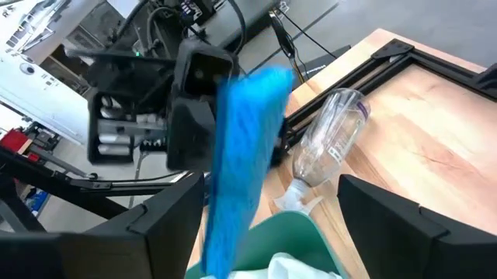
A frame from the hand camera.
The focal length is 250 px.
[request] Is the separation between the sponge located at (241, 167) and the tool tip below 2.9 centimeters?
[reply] yes
